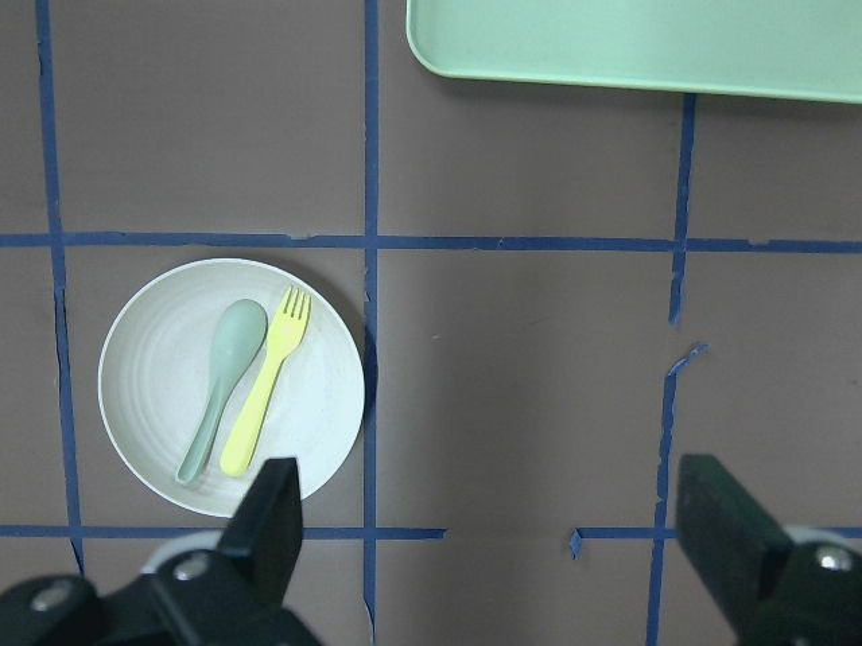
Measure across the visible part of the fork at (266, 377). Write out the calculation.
True span ≈ 15.5 cm
Edges: (225, 473), (303, 292)
Apparent span = √((303 − 225)² + (473 − 292)²) = 197 px
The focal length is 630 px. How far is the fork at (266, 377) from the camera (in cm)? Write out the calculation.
Depth = focal length × true span ÷ apparent span = 630 × 15.5 ÷ 197 = 49.6 cm
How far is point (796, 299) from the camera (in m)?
0.492
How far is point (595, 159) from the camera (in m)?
0.473
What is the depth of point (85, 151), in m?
0.466
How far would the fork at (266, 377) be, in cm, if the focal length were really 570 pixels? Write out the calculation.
Depth = focal length × true span ÷ apparent span = 570 × 15.5 ÷ 197 = 44.8 cm
